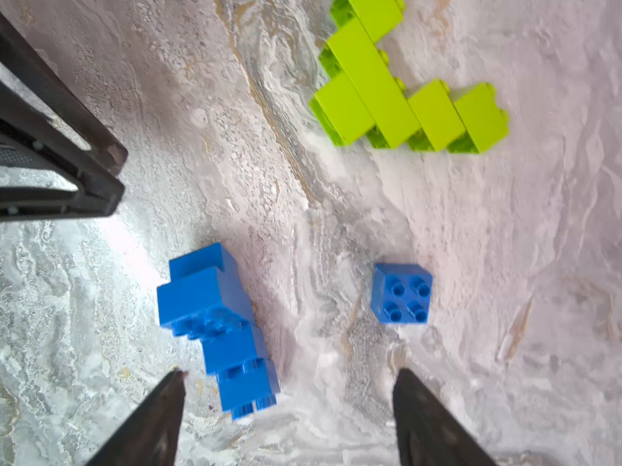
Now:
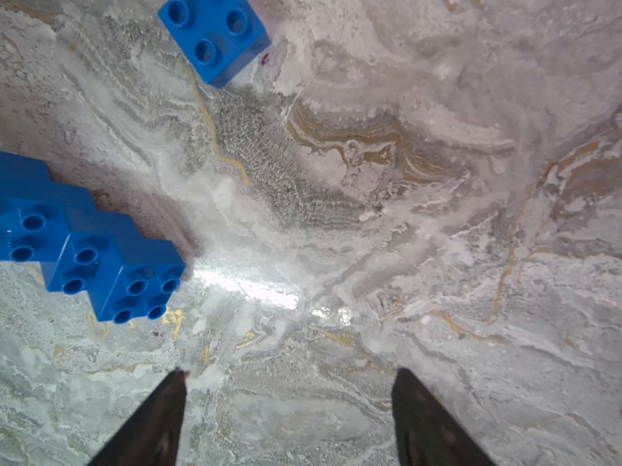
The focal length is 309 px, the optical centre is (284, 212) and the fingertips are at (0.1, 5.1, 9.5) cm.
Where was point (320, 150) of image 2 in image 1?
[393, 375]
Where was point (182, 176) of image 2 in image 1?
[312, 333]
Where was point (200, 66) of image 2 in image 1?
[384, 313]
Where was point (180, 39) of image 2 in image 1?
[385, 294]
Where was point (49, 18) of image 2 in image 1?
[312, 198]
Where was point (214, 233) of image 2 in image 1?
[302, 376]
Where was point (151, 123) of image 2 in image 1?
[319, 294]
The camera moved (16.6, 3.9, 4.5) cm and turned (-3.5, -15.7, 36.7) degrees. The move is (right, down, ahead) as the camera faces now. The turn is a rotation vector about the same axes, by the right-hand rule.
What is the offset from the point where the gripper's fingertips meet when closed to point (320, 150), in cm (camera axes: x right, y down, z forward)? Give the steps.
In image 1: (393, 375)
Lens distortion: small
Without the rotation = (393, 375) rotated by (3.5, 15.7, -36.7) degrees = (581, 240)
Shift in x = 581 - 320 = 261 px
Pixels from centre = 581 - 284 = 297 px
Depth = (focal length · move right - pixels from centre · move ahead) / shift = (309 · 16.6 - 297 · 4.5) / 261 = (5129.4 - 1336.5) / 261 = 3792.9 / 261 = 14.5 cm
Right of the camera ≈ 1.7 cm
Down from the camera ≈ -2.7 cm
Offset = (right, down, depth) - fingertips = (1.7, -2.7, 14.5) - (0.1, 5.1, 9.5) = (1.6, -7.8, 5.0) cm
Would the fingertips close on that exact spot? no
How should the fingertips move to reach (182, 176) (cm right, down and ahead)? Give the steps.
In image 1: (312, 333)
Lens distortion: small
Without the rotation = (312, 333) rotated by (3.5, 15.7, -36.7) degrees = (463, 252)
Shift in x = 463 - 182 = 281 px
Pixels from centre = 463 - 284 = 179 px
Depth = (focal length · move right - pixels from centre · move ahead) / shift = (309 · 16.6 - 179 · 4.5) / 281 = (5129.4 - 805.5) / 281 = 4323.9 / 281 = 15.4 cm
Right of the camera = (x - centre x) · depth / focal length = (182 - 284) · 15.4 / 309 = -5.1 cm
Down from the camera = (y - centre y) · depth / focal length = (176 - 212) · 15.4 / 309 = -1.8 cm
Offset = (right, down, depth) - fingertips = (-5.1, -1.8, 15.4) - (0.1, 5.1, 9.5) = (-5.2, -6.9, 5.9) cm
Would the fingertips close on that exact spot? no
